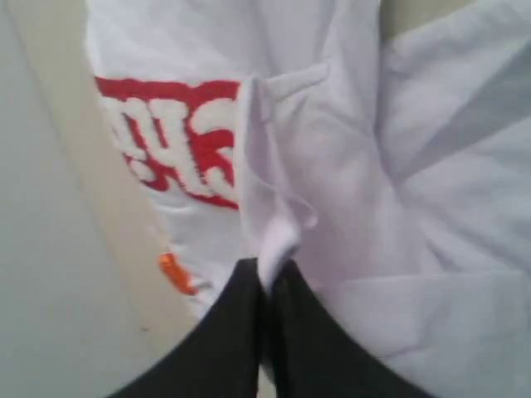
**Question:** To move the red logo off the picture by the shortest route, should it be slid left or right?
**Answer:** Left.

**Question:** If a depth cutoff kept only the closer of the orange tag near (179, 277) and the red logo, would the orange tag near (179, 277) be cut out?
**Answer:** Yes.

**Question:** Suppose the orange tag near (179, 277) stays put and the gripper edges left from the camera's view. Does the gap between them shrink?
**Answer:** Yes.

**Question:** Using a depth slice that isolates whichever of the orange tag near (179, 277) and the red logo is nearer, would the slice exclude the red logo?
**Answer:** No.

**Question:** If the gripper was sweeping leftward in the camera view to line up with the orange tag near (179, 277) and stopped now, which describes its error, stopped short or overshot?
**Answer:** Stopped short.

